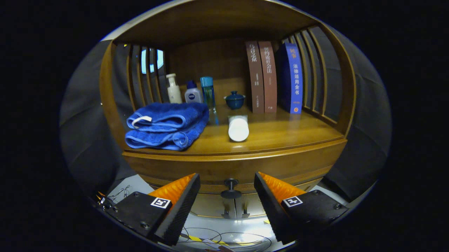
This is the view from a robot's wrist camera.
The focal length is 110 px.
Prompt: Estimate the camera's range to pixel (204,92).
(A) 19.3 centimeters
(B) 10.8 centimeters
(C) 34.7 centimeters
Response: (C)

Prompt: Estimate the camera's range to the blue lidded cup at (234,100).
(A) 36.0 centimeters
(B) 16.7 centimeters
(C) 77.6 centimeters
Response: (A)

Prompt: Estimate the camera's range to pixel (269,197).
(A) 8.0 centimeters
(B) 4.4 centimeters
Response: (A)

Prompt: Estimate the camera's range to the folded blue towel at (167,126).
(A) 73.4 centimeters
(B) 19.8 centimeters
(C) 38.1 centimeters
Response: (B)

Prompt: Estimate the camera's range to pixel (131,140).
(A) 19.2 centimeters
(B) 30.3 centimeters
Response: (A)

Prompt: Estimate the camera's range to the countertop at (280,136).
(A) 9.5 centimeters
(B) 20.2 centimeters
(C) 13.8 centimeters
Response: (B)

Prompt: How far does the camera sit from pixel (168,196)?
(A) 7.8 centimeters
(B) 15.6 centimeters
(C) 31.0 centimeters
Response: (A)

